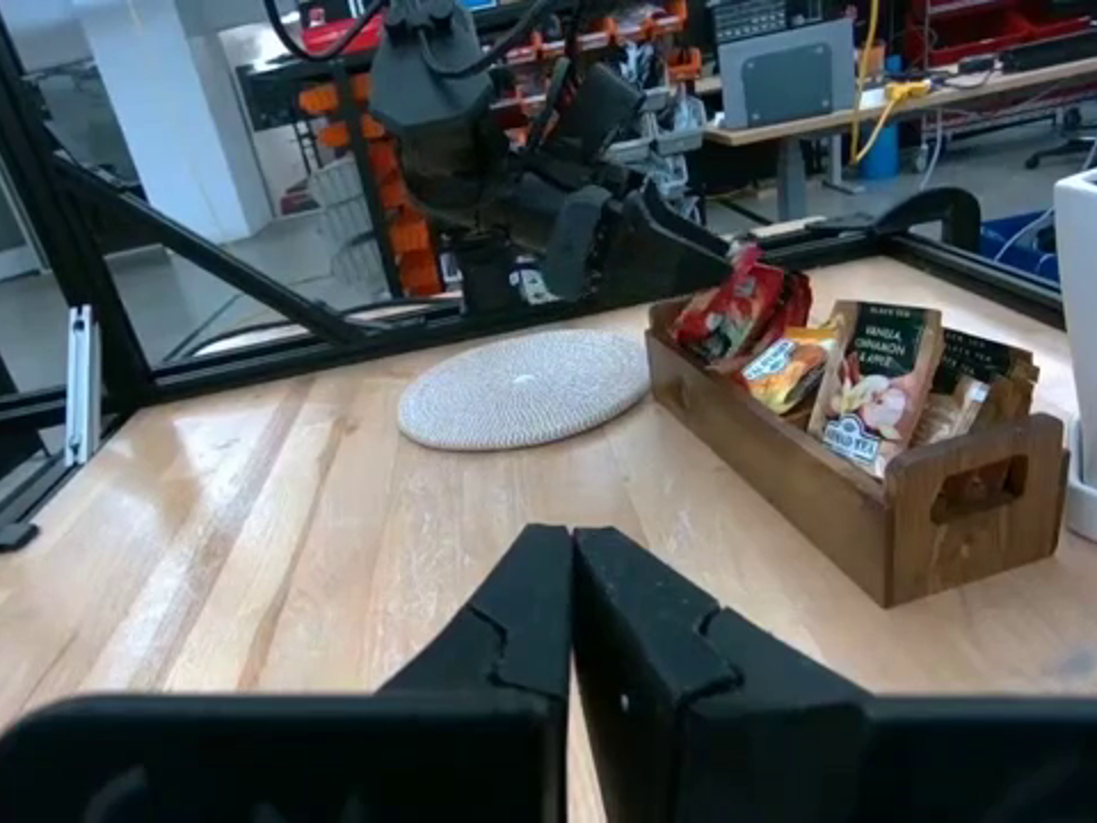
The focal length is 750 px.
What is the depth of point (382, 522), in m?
0.44
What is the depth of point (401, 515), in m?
0.44
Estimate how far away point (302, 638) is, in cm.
35.4
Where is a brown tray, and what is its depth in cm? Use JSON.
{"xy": [926, 529], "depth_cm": 28.4}
